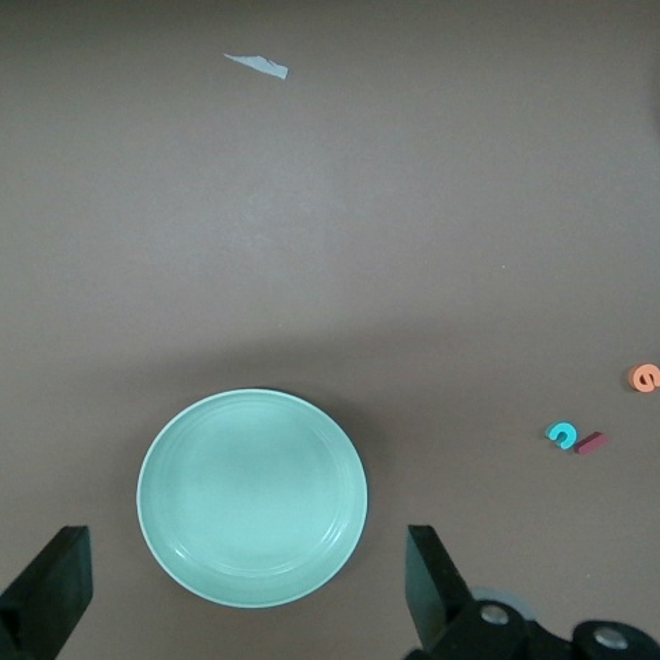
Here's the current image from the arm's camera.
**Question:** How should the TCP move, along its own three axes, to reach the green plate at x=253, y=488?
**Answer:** left 0.017 m; down 0.102 m; forward 0.305 m

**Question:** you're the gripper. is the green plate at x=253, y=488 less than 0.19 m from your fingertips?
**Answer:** no

